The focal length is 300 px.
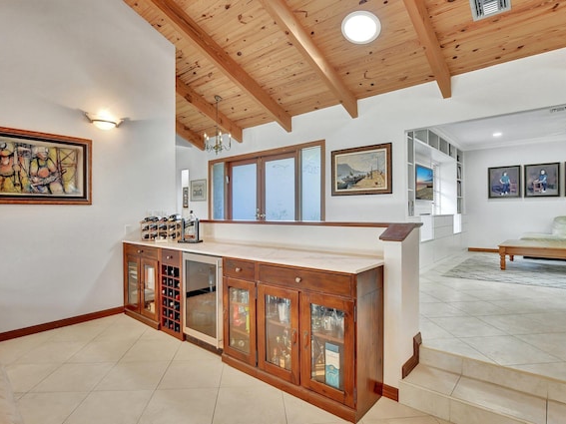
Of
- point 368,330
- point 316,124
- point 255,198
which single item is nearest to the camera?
point 368,330

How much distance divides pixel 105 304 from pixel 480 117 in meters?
4.92

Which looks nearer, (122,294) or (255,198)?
(122,294)

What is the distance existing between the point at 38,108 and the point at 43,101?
0.09 metres

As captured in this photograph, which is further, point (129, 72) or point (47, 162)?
point (129, 72)

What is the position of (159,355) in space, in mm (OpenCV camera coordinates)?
(-1068, 1238, 2606)

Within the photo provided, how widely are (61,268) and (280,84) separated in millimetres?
3680

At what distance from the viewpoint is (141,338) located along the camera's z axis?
2944 mm

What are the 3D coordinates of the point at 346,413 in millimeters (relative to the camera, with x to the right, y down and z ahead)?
(377, 1194, 1812)

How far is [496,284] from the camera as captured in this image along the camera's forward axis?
13.6ft

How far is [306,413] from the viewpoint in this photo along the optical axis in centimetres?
188

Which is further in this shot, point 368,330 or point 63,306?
point 63,306

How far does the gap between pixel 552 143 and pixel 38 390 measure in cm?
916

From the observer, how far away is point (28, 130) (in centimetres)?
298

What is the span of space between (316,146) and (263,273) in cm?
333

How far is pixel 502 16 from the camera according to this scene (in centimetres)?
292

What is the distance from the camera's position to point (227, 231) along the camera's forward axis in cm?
328

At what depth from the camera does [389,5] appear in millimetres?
3051

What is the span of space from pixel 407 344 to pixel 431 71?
3.19 metres

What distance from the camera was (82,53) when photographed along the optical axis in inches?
132

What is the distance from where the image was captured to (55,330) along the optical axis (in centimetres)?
311

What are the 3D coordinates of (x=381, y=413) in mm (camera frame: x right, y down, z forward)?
(604, 1234, 1877)

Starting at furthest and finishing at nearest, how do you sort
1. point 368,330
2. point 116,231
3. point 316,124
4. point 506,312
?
point 316,124, point 116,231, point 506,312, point 368,330
